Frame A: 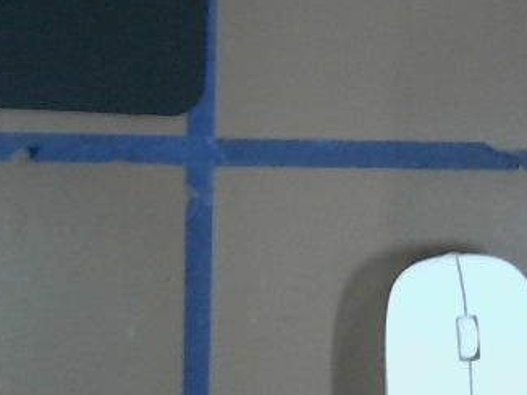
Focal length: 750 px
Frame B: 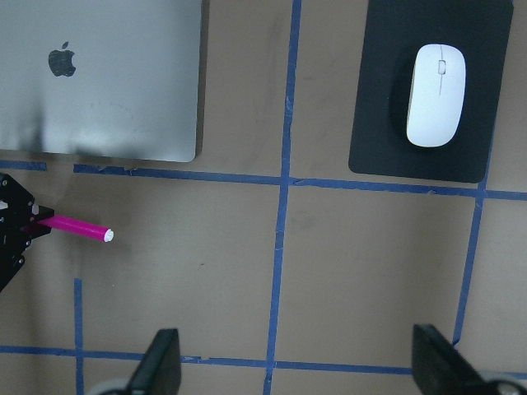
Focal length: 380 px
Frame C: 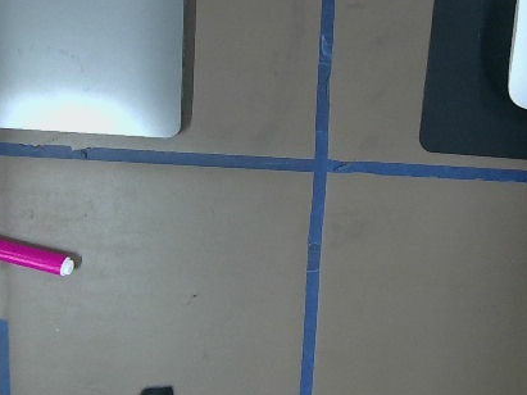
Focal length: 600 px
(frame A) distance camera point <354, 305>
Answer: The image puts point <354, 305> at a depth of 0.277 metres.
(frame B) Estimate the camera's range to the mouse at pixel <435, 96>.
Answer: The mouse at pixel <435, 96> appears at a camera distance of 0.420 metres.
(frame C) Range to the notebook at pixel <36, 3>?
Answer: By my estimate, the notebook at pixel <36, 3> is 0.442 metres from the camera.
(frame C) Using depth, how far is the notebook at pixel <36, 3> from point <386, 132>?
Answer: In the real scene, the notebook at pixel <36, 3> and point <386, 132> are separated by 0.274 metres, point to point.
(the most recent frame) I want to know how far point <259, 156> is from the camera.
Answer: Relative to the camera, point <259, 156> sits at a depth of 0.458 metres.
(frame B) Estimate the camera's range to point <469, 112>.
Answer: Along the camera's viewing axis, point <469, 112> is 0.446 metres out.
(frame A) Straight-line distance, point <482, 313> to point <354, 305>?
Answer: Measured in 3D, the distance from point <482, 313> to point <354, 305> is 0.046 metres.
